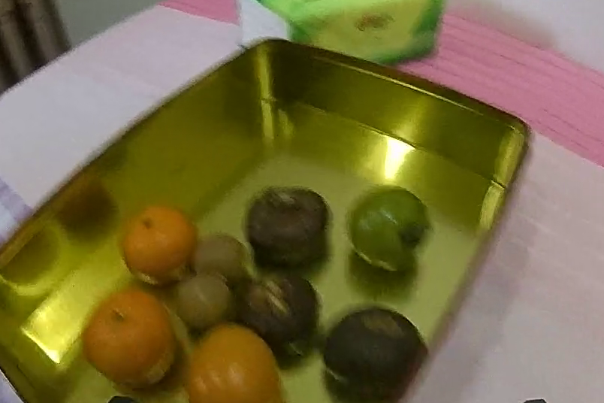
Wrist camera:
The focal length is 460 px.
If the robot picked up the tray near (x=334, y=125), which way would it have to carry it in the image to reach the glossy green fruit near (x=389, y=220), down or up?
down

Is the glossy green fruit near (x=389, y=220) narrow enough to fit in the gripper, which opens to 2 cm? Yes or no?
no

Which direction on screen, down or up, brings the green cardboard tissue box near (x=368, y=10) to the glossy green fruit near (x=389, y=220)?
down

